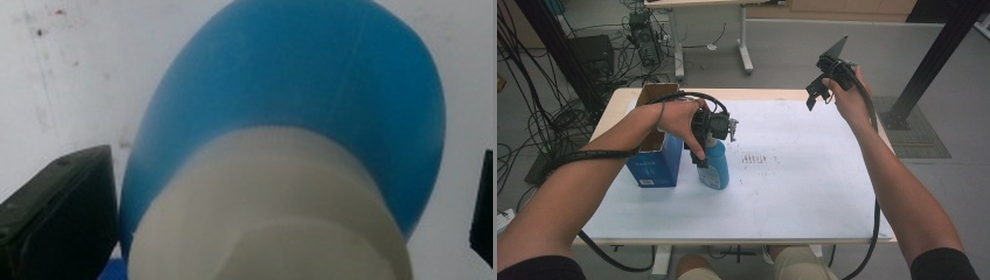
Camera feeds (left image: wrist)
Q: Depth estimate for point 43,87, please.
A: Depth: 235 mm.
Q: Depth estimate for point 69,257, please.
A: Depth: 76 mm.
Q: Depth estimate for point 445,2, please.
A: Depth: 202 mm.
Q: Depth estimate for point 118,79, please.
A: Depth: 229 mm.
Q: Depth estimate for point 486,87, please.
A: Depth: 213 mm.
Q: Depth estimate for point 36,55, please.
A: Depth: 229 mm.
